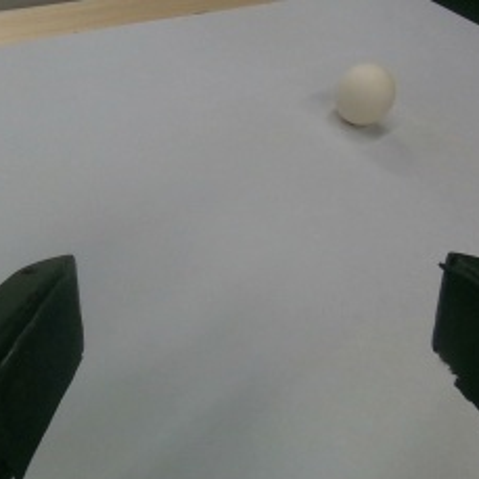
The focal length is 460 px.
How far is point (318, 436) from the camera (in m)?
0.172
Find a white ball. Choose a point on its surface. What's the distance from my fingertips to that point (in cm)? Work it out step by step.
Where the fingertips would meet: pixel (252, 281), depth ~ 11.4 cm
White ball: pixel (365, 90), depth ~ 29.1 cm
Ahead = object depth - fingertip depth = 29.1 - 11.4 = 17.7 cm
Right of the fingertips ~ 8.8 cm
Down from the fingertips ~ -11.1 cm
Total distance = sqrt(ahead**2 + right**2 + down**2) = sqrt(17.7**2 + 8.8**2 + (-11.1)**2) = 22.7 cm
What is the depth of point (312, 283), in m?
0.220
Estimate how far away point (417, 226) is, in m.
0.257
